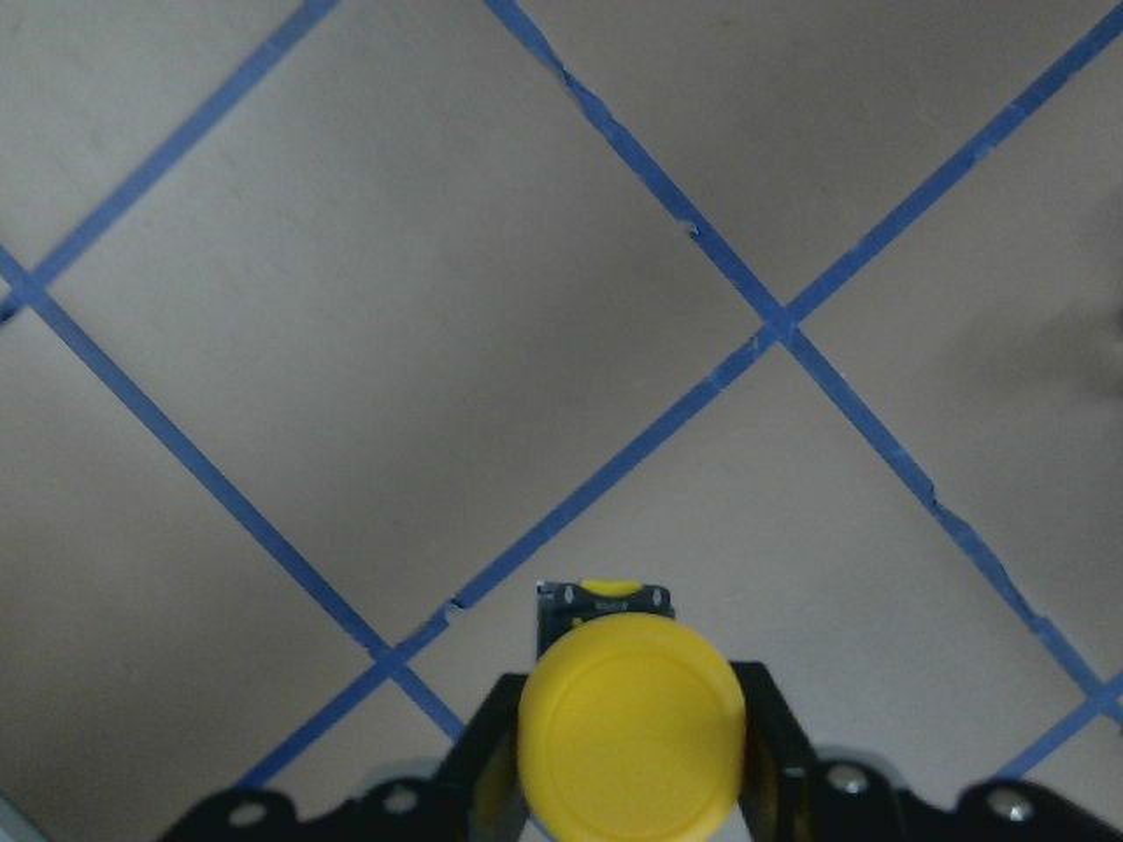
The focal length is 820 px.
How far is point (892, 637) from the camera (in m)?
0.385
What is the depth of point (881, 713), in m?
0.390
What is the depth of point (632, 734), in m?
0.136
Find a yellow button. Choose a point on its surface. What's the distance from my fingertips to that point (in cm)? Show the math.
Where the fingertips would meet: pixel (625, 714), depth ≈ 16.0 cm
Yellow button: pixel (634, 706), depth ≈ 13.7 cm
Ahead = object depth − fingertip depth = 13.7 − 16.0 = -2.3 cm
Right of the fingertips ≈ 0.0 cm
Down from the fingertips ≈ -1.0 cm
Straight-line distance = √(ahead² + right² + down²) = √((-2.3)² + 0.0² + (-1.0)²) = 2.5 cm
